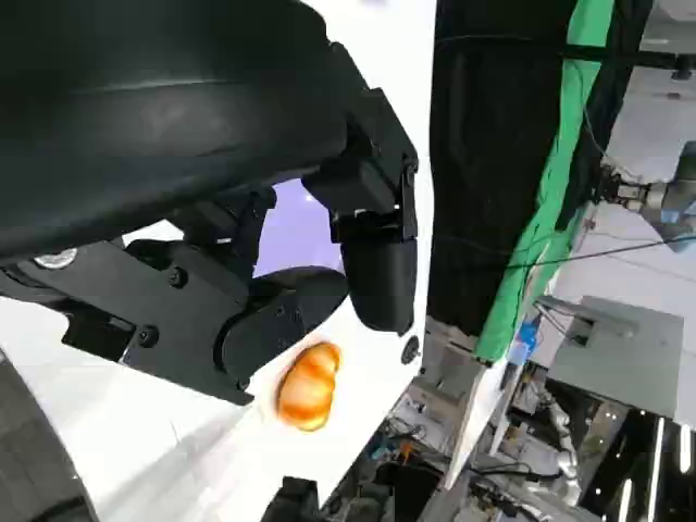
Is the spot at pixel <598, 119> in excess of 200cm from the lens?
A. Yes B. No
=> B.
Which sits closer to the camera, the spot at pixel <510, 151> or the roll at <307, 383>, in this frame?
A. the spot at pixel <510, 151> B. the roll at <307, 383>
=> B.
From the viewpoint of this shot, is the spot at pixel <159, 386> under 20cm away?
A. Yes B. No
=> B.
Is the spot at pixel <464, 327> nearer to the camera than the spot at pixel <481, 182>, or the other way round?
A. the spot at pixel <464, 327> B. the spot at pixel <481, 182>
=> B.
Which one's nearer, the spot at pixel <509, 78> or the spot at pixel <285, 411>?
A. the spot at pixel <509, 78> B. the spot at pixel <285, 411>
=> B.
